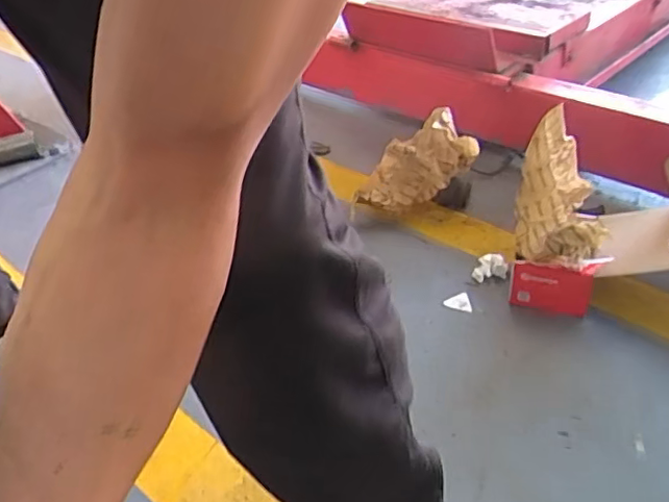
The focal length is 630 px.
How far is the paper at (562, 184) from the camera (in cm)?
96.1
